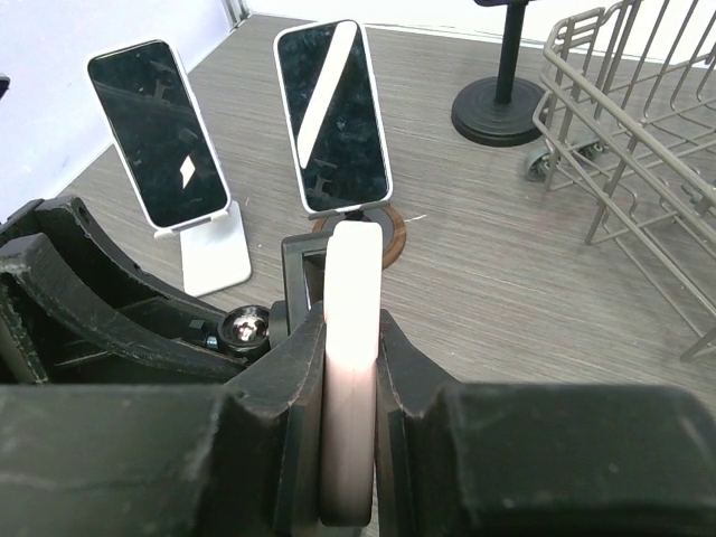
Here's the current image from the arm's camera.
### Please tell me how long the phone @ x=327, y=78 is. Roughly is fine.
Best guess, 15 centimetres.

